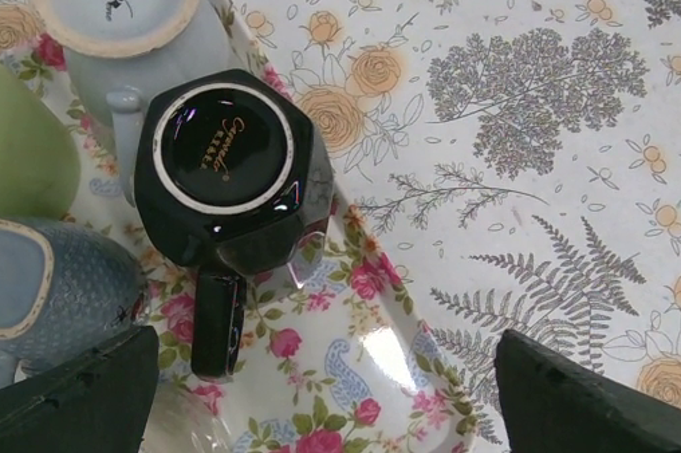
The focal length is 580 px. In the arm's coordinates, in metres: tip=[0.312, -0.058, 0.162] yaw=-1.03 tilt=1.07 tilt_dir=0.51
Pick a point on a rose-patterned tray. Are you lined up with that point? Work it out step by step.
Rose-patterned tray: at (342, 406)
Going straight down, the gripper lands at: (309, 362)
Offset right in the picture ≈ 0.016 m
Offset up in the picture ≈ -0.021 m
Picture right, in the arm's axes = (cos(yaw), sin(yaw)) = (cos(-1.03), sin(-1.03)) = (0.515, -0.857)
Picture up, in the arm's axes = (-sin(yaw), cos(yaw)) = (0.857, 0.515)
Move = offset right × picture right + offset up × picture up = 0.016 × (0.515, -0.857) + (-0.021) × (0.857, 0.515) = (-0.010, -0.025) m
Target = tip + move = (0.312, -0.058) + (-0.010, -0.025) = (0.302, -0.083) m
Distance to move = √((-0.010)² + (-0.025)²) = 0.027 m
Lined up (within 0.02 m)? 0.027 ≥ 0.02, so no
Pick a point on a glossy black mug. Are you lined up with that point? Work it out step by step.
Glossy black mug: at (235, 168)
Going straight down, the gripper lands at: (309, 362)
Offset right in the picture ≈ -0.028 m
Offset up in the picture ≈ 0.060 m
Picture right, in the arm's axes = (cos(yaw), sin(yaw)) = (cos(-1.03), sin(-1.03)) = (0.515, -0.857)
Picture up, in the arm's axes = (-sin(yaw), cos(yaw)) = (0.857, 0.515)
Move = offset right × picture right + offset up × picture up = -0.028 × (0.515, -0.857) + 0.060 × (0.857, 0.515) = (0.037, 0.055) m
Target = tip + move = (0.312, -0.058) + (0.037, 0.055) = (0.349, -0.003) m
Distance to move = √(0.037² + 0.055²) = 0.066 m
Lined up (within 0.02 m)? 0.066 ≥ 0.02, so no
